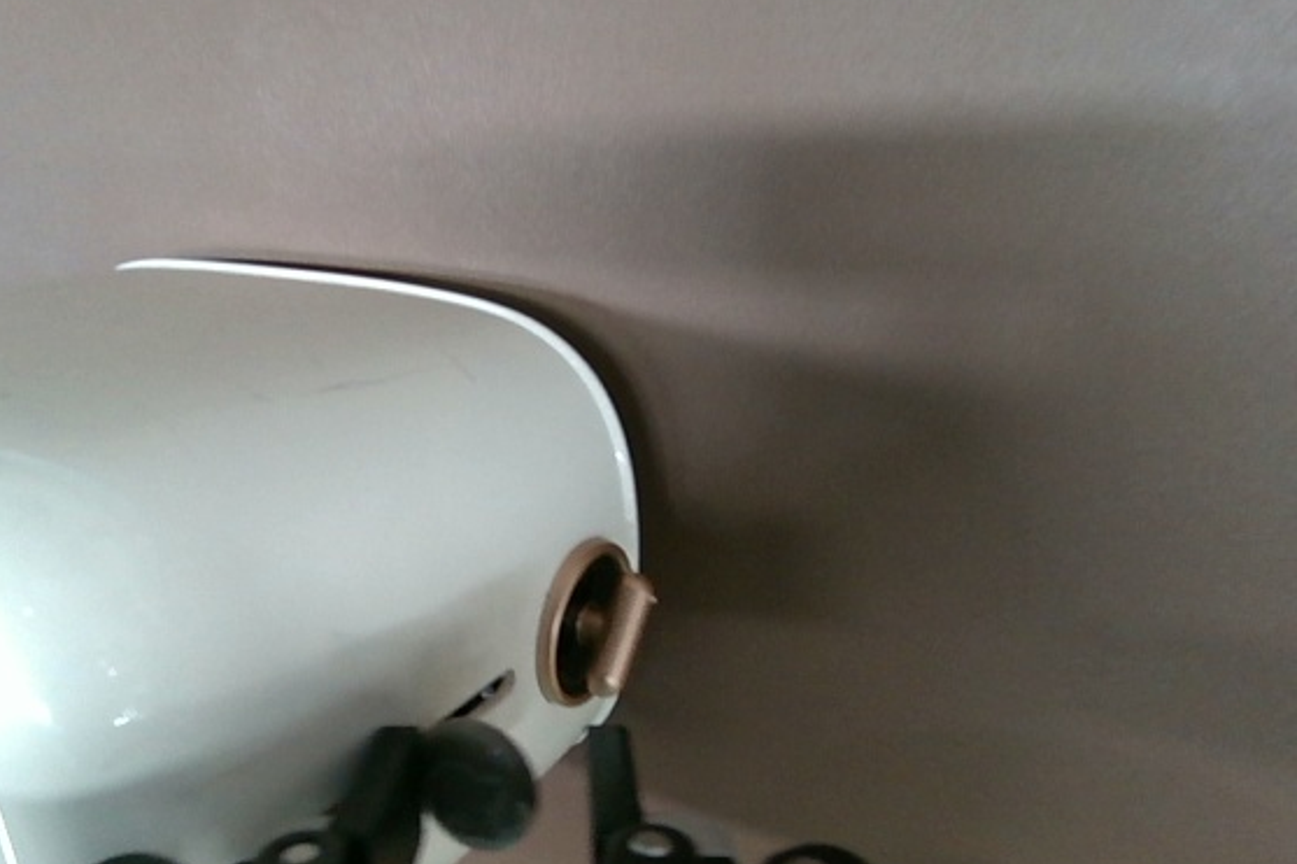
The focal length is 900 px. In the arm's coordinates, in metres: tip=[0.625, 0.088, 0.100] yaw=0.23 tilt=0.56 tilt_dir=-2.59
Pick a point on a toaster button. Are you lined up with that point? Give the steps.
Toaster button: pixel (597, 629)
Spot straight below the gripper: (505, 757)
Gap right in the image ≈ -0.011 m (as if seen from straight overhead; perspective puts the point's pixel right of the landing spot)
Gap up in the image ≈ -0.002 m
Image right, in the arm's axes = (cos(yaw), sin(yaw)) = (cos(0.23), sin(0.23)) = (0.974, 0.228)
Image up, in the arm's axes = (-sin(yaw), cos(yaw)) = (-0.228, 0.974)
Move = gap right × image right + gap up × image up = -0.011 × (0.974, 0.228) + (-0.002) × (-0.228, 0.974) = (-0.010, -0.004) m
New position = tip + move = (0.625, 0.088) + (-0.010, -0.004) = (0.615, 0.084) m
Length of the move = √((-0.010)² + (-0.004)²) = 0.011 m
Lined up (within 0.02 m)? 0.011 < 0.02, so yes
